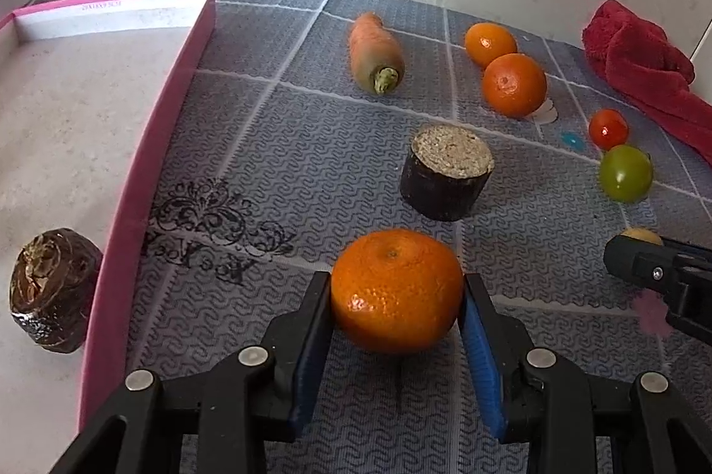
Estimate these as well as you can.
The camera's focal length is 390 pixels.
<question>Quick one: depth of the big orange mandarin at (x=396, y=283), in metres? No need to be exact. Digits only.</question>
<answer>0.10</answer>
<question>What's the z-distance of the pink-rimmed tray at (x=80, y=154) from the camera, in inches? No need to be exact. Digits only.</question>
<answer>5</answer>
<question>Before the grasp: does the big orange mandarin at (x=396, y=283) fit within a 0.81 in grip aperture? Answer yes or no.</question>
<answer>no</answer>
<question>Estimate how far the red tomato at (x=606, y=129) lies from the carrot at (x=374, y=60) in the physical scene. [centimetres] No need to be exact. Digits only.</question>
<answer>15</answer>
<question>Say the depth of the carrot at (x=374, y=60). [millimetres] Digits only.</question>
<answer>198</answer>
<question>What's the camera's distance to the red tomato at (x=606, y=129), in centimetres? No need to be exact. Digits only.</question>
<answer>23</answer>
